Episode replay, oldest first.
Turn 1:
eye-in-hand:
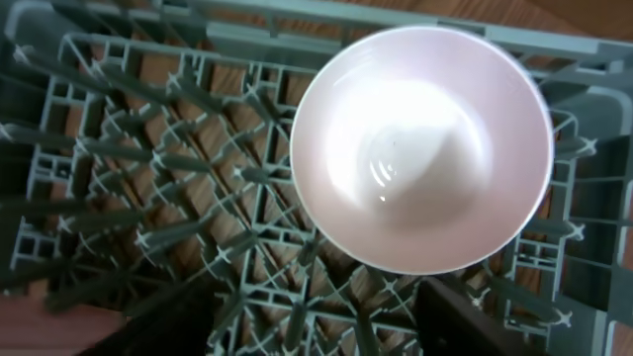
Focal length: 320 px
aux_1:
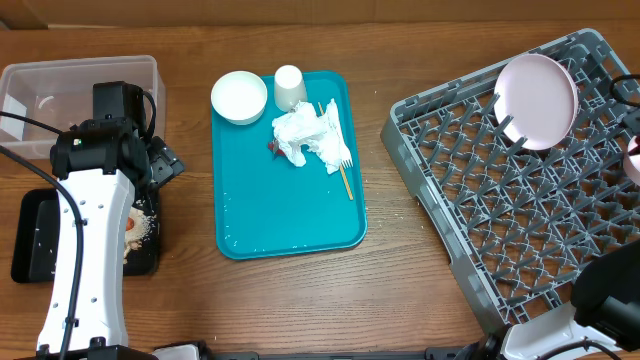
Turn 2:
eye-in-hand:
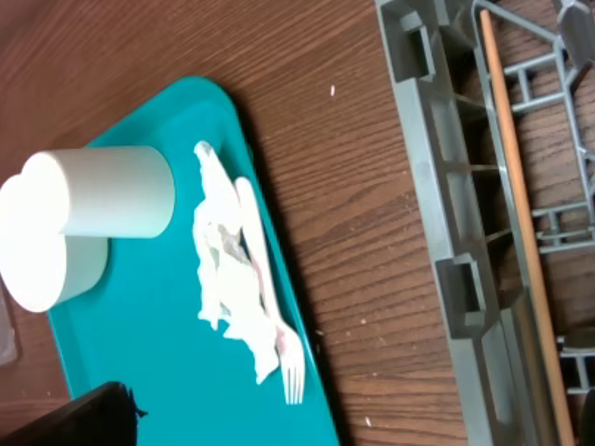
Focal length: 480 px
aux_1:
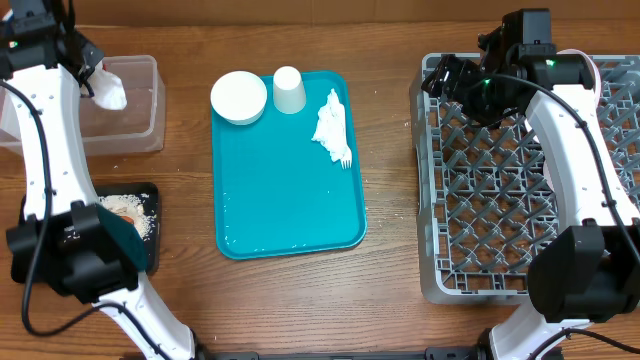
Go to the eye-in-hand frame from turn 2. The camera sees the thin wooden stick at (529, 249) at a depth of 9 in.
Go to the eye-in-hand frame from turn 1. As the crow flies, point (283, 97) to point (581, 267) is 11 in.
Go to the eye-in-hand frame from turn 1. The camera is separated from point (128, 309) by 11 in.
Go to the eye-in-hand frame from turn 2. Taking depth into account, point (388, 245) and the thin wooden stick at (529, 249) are 3 in apart.
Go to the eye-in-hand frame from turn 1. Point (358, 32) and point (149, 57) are 8 in apart.
